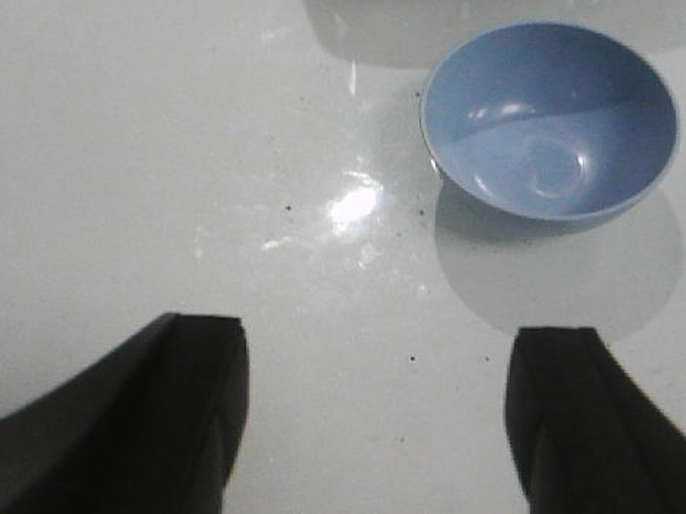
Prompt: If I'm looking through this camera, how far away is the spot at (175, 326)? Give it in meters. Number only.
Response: 0.114

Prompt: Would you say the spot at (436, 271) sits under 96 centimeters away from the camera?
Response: Yes.

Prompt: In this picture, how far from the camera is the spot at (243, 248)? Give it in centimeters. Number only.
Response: 41.3

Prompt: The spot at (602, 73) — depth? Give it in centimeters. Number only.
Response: 40.1

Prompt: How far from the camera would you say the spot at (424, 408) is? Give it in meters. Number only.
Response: 0.361

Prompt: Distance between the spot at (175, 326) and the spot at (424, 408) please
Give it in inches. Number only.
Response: 10.4

